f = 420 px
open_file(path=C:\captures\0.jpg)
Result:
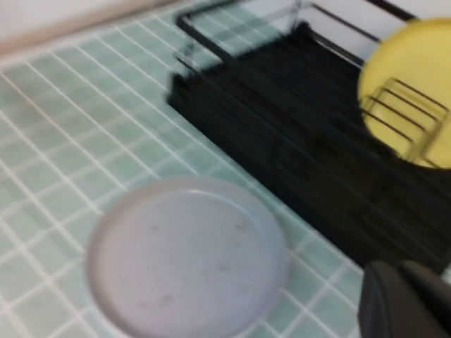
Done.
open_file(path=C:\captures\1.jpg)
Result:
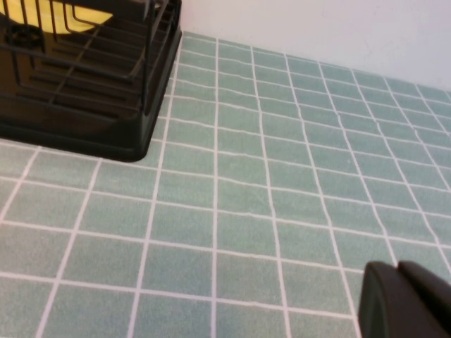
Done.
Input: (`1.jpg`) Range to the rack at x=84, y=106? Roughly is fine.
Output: ~0.35 m
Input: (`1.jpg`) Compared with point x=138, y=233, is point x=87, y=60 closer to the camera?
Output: No
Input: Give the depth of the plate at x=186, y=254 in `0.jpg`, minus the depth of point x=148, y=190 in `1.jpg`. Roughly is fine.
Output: 0.11 m
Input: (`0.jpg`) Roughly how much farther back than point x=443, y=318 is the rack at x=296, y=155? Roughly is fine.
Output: ~0.43 m
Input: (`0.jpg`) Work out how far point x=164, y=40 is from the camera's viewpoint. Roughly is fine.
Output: ~0.68 m
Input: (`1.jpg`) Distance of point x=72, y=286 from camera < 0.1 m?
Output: No
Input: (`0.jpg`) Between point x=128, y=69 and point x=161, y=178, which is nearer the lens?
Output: Point x=161, y=178
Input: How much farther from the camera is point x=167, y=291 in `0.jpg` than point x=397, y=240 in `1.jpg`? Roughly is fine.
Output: 0.06 m
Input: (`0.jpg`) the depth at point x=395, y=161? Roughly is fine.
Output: ~0.54 m
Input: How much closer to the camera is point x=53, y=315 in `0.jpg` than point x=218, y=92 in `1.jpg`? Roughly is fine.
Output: 0.07 m
